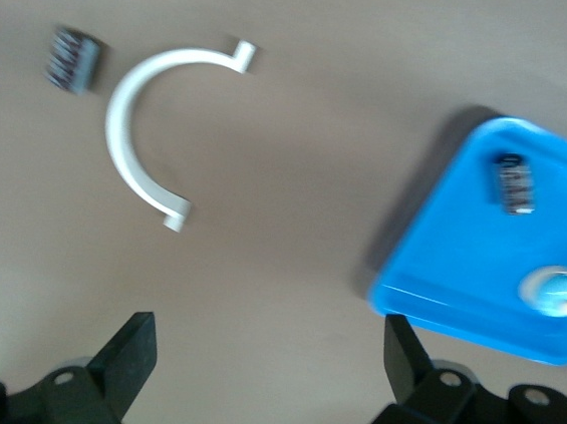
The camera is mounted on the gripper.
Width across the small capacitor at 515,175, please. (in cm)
around 3.2 cm
